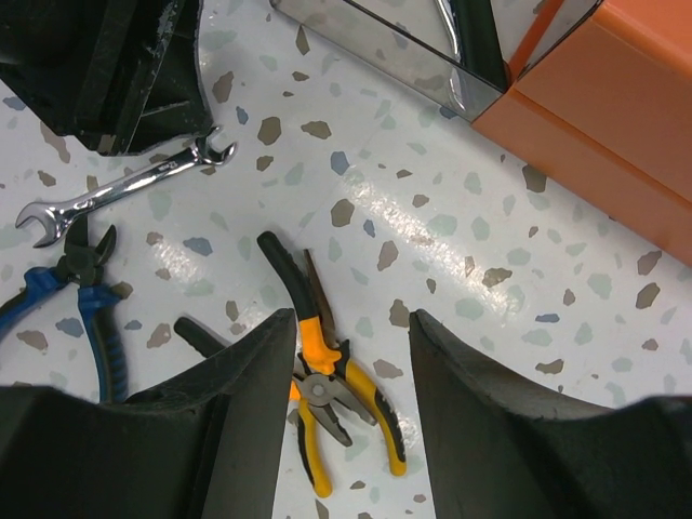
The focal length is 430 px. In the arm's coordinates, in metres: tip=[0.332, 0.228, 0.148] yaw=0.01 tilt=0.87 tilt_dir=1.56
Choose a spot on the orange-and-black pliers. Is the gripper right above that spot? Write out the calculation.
Orange-and-black pliers: at (325, 356)
Going straight down, the gripper lands at: (349, 290)
Gap right in the picture ≈ -0.014 m
Gap up in the picture ≈ -0.038 m
Picture right, in the arm's axes = (cos(yaw), sin(yaw)) = (cos(0.01), sin(0.01)) = (1.000, 0.010)
Picture up, in the arm's axes = (-sin(yaw), cos(yaw)) = (-0.010, 1.000)
Move = gap right * picture right + gap up * picture up = -0.014 * (1.000, 0.010) + (-0.038) * (-0.010, 1.000) = (-0.014, -0.038) m
New position = tip + move = (0.332, 0.228) + (-0.014, -0.038) = (0.318, 0.190) m
Length of the move = sqrt((-0.014)^2 + (-0.038)^2) = 0.040 m
Lined up (within 0.02 m)? 0.040 >= 0.02, so no
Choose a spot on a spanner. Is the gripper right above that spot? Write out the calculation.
Spanner: at (56, 215)
Going straight down, the gripper lands at: (349, 290)
Gap right in the picture ≈ -0.193 m
Gap up in the picture ≈ 0.051 m
Picture right, in the arm's axes = (cos(yaw), sin(yaw)) = (cos(0.01), sin(0.01)) = (1.000, 0.010)
Picture up, in the arm's axes = (-sin(yaw), cos(yaw)) = (-0.010, 1.000)
Move = gap right * picture right + gap up * picture up = -0.193 * (1.000, 0.010) + 0.051 * (-0.010, 1.000) = (-0.194, 0.049) m
New position = tip + move = (0.332, 0.228) + (-0.194, 0.049) = (0.138, 0.277) m
Length of the move = sqrt((-0.194)^2 + 0.049^2) = 0.200 m
Lined up (within 0.02 m)? 0.200 >= 0.02, so no
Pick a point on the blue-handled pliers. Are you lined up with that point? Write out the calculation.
Blue-handled pliers: at (80, 265)
Going straight down, the gripper lands at: (349, 290)
Gap right in the picture ≈ -0.169 m
Gap up in the picture ≈ 0.018 m
Picture right, in the arm's axes = (cos(yaw), sin(yaw)) = (cos(0.01), sin(0.01)) = (1.000, 0.010)
Picture up, in the arm's axes = (-sin(yaw), cos(yaw)) = (-0.010, 1.000)
Move = gap right * picture right + gap up * picture up = -0.169 * (1.000, 0.010) + 0.018 * (-0.010, 1.000) = (-0.169, 0.016) m
New position = tip + move = (0.332, 0.228) + (-0.169, 0.016) = (0.163, 0.244) m
Length of the move = sqrt((-0.169)^2 + 0.016^2) = 0.170 m
Lined up (within 0.02 m)? 0.170 >= 0.02, so no
